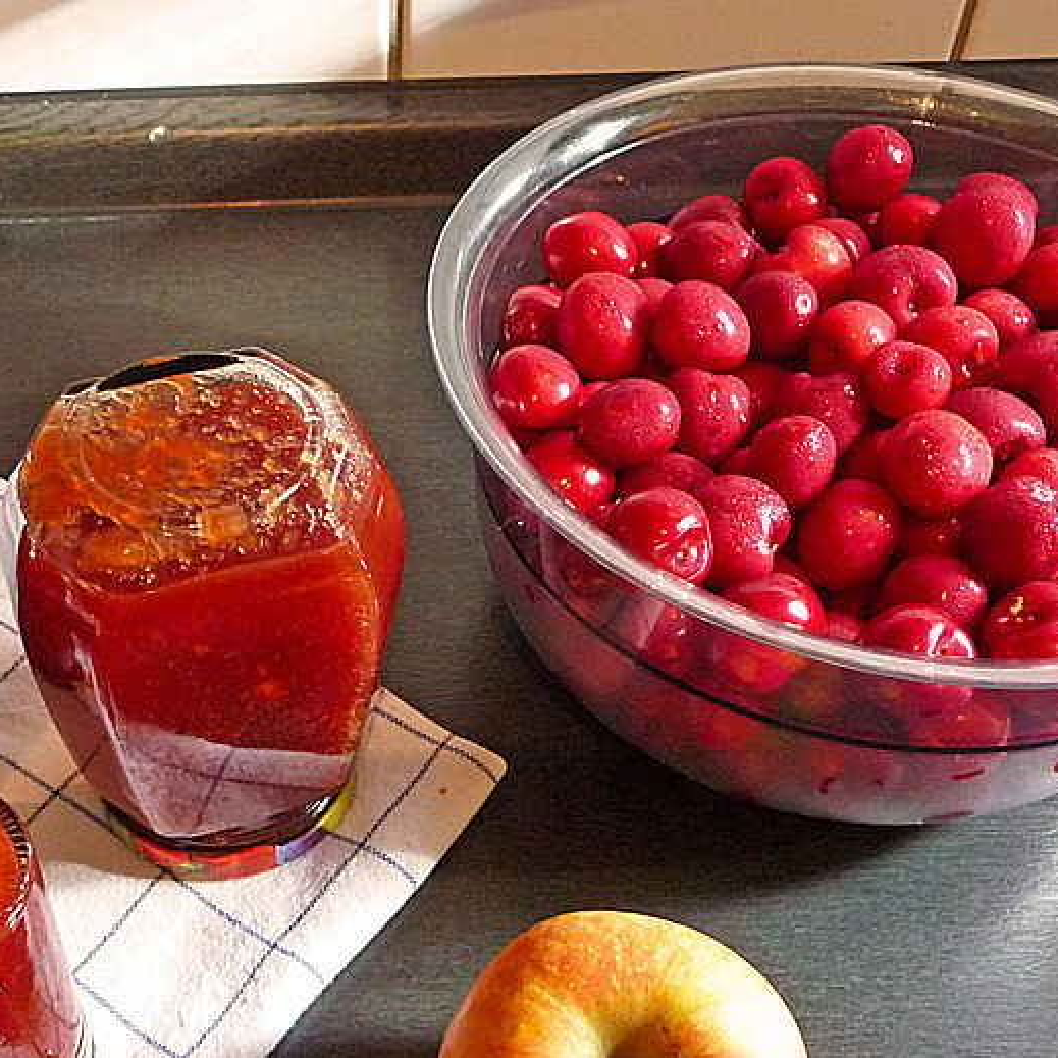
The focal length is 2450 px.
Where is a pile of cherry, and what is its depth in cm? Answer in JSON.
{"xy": [900, 412], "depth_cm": 58.4}
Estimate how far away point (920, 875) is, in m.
0.59
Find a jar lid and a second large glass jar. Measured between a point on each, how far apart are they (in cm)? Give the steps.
Jar lid: pixel (233, 855), depth ≈ 58.1 cm
Second large glass jar: pixel (208, 596), depth ≈ 51.1 cm
Offset across the image ≈ 6.0 cm
Depth offset = 58.1 - 51.1 = 7.0 cm
Straight-line distance = √(offset across the image² + depth offset²) = √(6.0² + 7.0²) = 9.2 cm
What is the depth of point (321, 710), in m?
0.55
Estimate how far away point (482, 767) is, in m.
0.60
